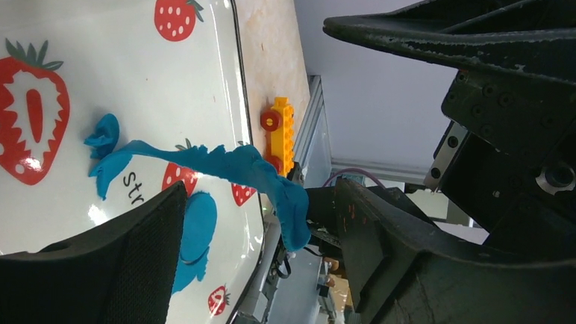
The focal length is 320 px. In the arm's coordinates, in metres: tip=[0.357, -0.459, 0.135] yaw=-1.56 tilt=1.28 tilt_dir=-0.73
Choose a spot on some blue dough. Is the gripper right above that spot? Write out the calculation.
Blue dough: pixel (239, 165)
Where the gripper would land: (240, 184)
Error right in the image ≈ -0.001 m
Error up in the image ≈ 0.009 m
Image right, in the arm's axes = (cos(yaw), sin(yaw)) = (cos(-1.56), sin(-1.56)) = (0.011, -1.000)
Image up, in the arm's axes = (-sin(yaw), cos(yaw)) = (1.000, 0.011)
Move = error right × image right + error up × image up = -0.001 × (0.011, -1.000) + 0.009 × (1.000, 0.011) = (0.009, 0.001) m
Goal = tip + move = (0.357, -0.459) + (0.009, 0.001) = (0.366, -0.458) m
Distance to move = √(0.009² + 0.001²) = 0.009 m
Lined up (within 0.02 m)? 0.009 < 0.02, so yes
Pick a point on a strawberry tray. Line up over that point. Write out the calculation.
Strawberry tray: pixel (78, 43)
Where the gripper would land: (240, 184)
Error right in the image ≈ -0.012 m
Error up in the image ≈ 0.072 m
Image right, in the arm's axes = (cos(yaw), sin(yaw)) = (cos(-1.56), sin(-1.56)) = (0.011, -1.000)
Image up, in the arm's axes = (-sin(yaw), cos(yaw)) = (1.000, 0.011)
Move = error right × image right + error up × image up = -0.012 × (0.011, -1.000) + 0.072 × (1.000, 0.011) = (0.072, 0.013) m
Goal = tip + move = (0.357, -0.459) + (0.072, 0.013) = (0.429, -0.446) m
Distance to move = √(0.072² + 0.013²) = 0.073 m
Lined up to begin with (within 0.02 m)? 0.073 ≥ 0.02, so no
